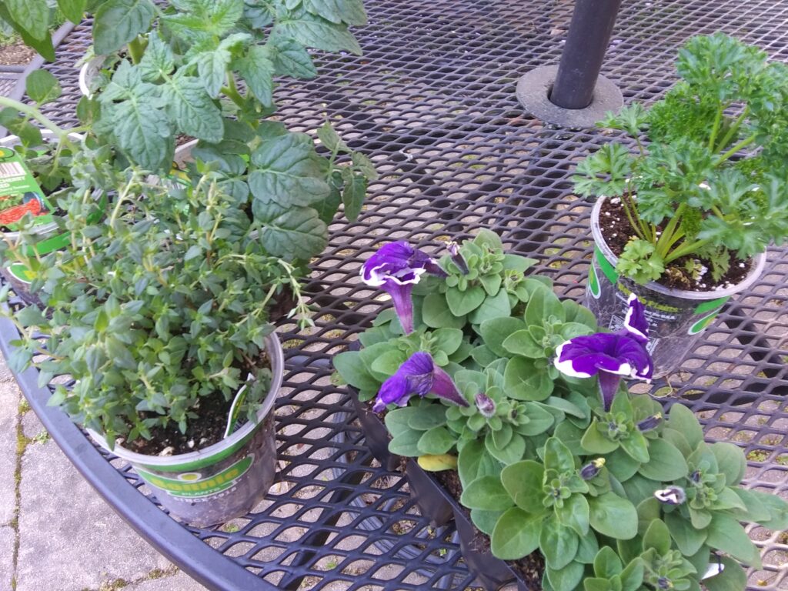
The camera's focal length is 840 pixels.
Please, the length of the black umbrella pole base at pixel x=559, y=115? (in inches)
Roughly 3.7 inches
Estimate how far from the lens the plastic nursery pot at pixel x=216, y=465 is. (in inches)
Roughly 19.4 inches
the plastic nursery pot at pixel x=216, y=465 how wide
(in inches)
Roughly 4.4 inches
